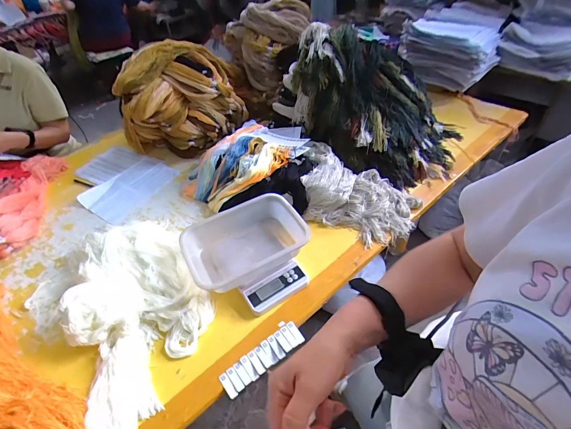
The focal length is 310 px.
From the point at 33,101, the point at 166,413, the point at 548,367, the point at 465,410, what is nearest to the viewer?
the point at 548,367

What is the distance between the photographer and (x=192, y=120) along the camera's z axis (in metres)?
1.135

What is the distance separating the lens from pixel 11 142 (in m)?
1.146

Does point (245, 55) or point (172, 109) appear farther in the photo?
point (245, 55)

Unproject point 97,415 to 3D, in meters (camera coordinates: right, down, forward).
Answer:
(-0.347, 0.371, 0.580)

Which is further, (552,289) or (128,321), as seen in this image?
(128,321)

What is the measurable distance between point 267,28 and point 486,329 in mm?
1510

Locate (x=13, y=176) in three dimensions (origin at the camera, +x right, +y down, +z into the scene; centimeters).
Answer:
(-93.1, -12.9, 107.3)

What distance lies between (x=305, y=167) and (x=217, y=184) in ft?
0.972

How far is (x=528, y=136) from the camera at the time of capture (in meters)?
1.605

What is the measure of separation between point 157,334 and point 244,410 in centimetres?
67.0

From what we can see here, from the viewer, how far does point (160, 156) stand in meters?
1.252

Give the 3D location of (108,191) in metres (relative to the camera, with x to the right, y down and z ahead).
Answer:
(-0.624, -0.080, 1.105)

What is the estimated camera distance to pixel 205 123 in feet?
3.753

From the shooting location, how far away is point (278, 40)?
1.435m

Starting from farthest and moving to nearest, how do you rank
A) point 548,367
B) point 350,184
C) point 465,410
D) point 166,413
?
point 350,184 > point 166,413 > point 465,410 > point 548,367

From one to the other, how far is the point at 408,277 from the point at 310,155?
0.685 meters

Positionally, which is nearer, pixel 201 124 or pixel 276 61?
pixel 201 124

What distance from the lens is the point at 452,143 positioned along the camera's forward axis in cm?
115.6

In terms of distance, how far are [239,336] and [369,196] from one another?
52.0 cm

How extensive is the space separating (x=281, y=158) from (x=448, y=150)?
60.2cm

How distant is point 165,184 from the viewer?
1092 millimetres

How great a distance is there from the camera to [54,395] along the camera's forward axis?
59.2 centimetres
